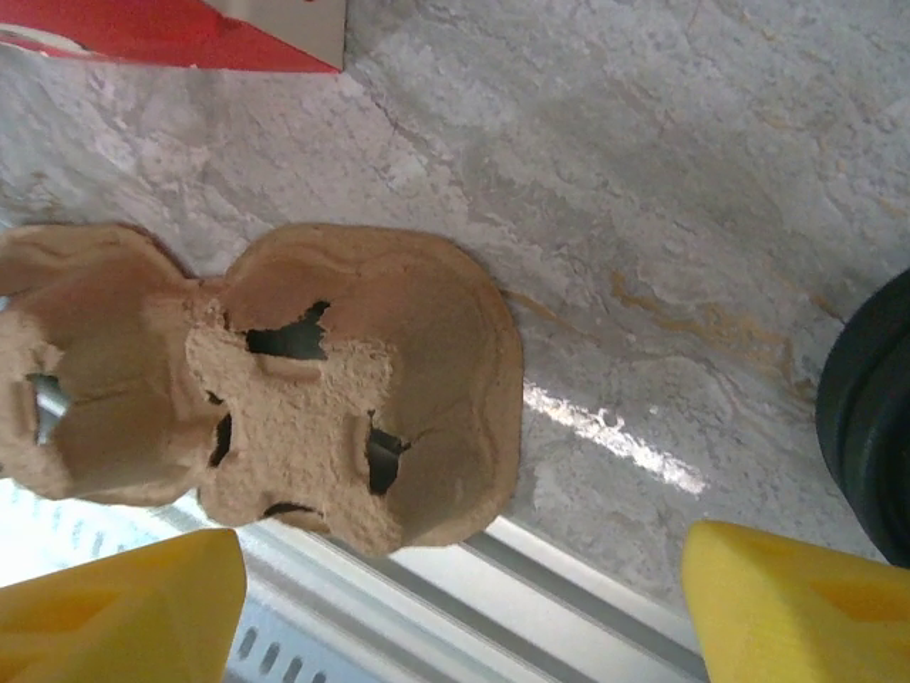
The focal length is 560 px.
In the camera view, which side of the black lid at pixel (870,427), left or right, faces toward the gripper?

left

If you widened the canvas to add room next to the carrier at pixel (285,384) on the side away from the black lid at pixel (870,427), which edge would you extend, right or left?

left

